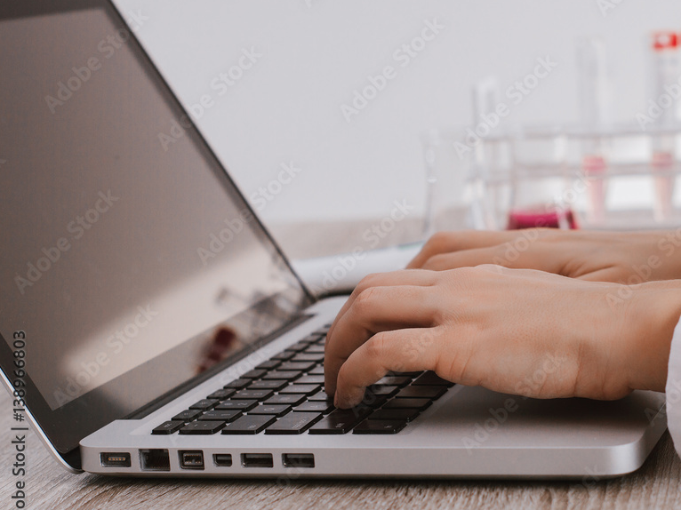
> Please report the distance between the lens and the laptop keyboard at <304, 400>.
0.530 m.
